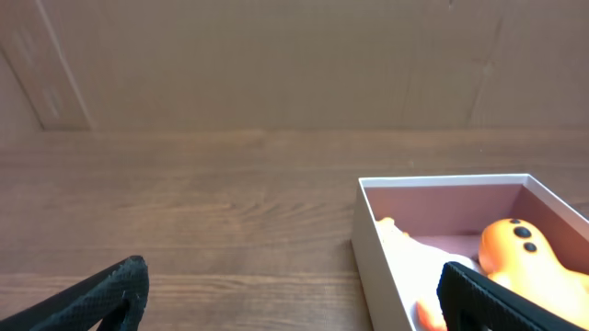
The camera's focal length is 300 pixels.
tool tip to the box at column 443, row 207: 299 mm
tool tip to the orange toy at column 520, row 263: 262 mm
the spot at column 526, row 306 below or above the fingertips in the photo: below
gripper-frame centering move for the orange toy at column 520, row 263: right: 197 mm and down: 118 mm
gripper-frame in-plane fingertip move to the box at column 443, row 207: right: 169 mm and down: 120 mm
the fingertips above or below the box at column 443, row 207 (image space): below
